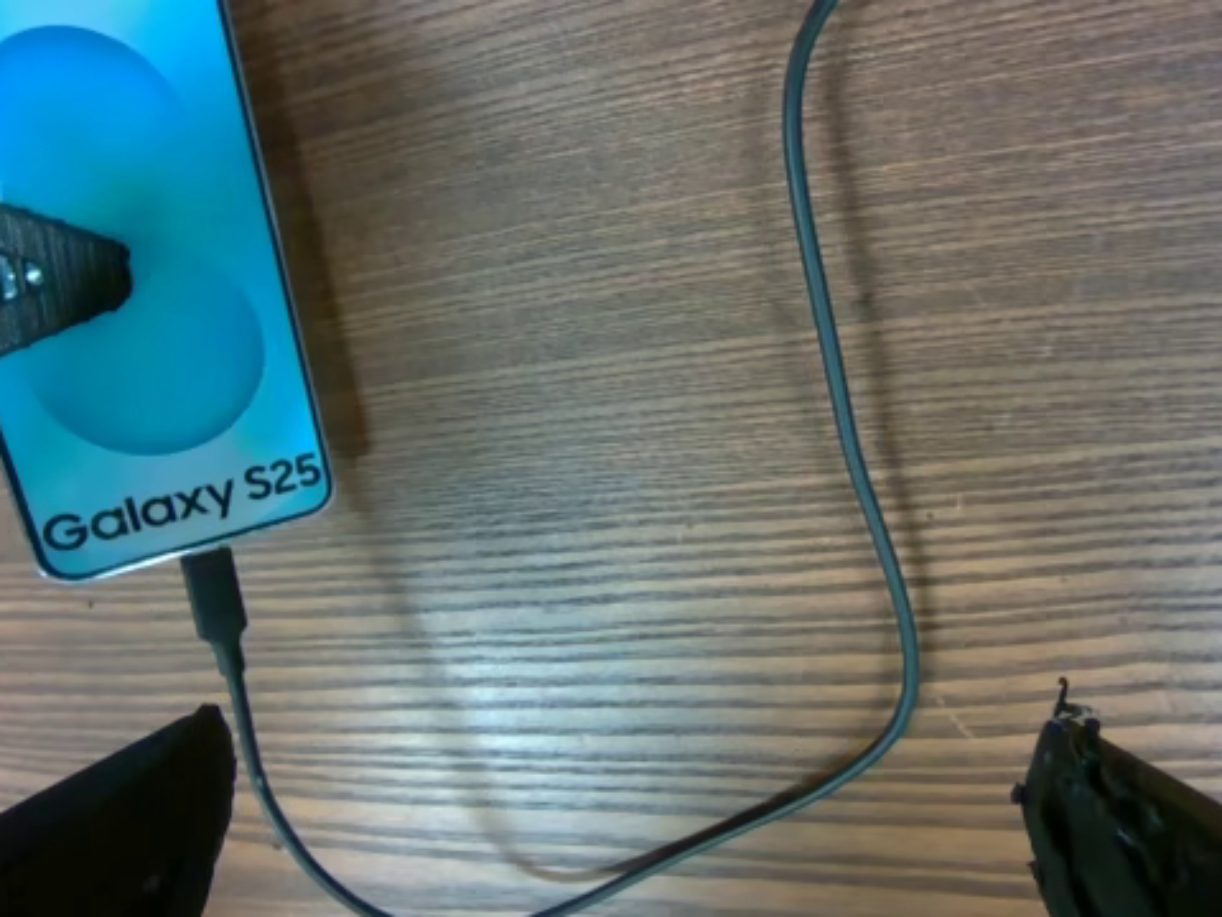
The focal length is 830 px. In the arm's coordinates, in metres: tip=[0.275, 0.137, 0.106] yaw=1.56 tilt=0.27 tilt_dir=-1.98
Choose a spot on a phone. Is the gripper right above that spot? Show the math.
Phone: at (59, 103)
Spot straight below the gripper: (752, 450)
Gap right in the image ≈ -0.150 m
Gap up in the image ≈ 0.080 m
Image right, in the arm's axes = (cos(yaw), sin(yaw)) = (cos(1.56), sin(1.56)) = (0.011, 1.000)
Image up, in the arm's axes = (-sin(yaw), cos(yaw)) = (-1.000, 0.011)
Move = gap right · image right + gap up · image up = -0.150 · (0.011, 1.000) + 0.080 · (-1.000, 0.011) = (-0.082, -0.149) m
Goal = tip + move = (0.275, 0.137) + (-0.082, -0.149) = (0.193, -0.012) m
Length of the move = √((-0.082)² + (-0.149)²) = 0.170 m
Lined up (within 0.02 m)? 0.170 ≥ 0.02, so no
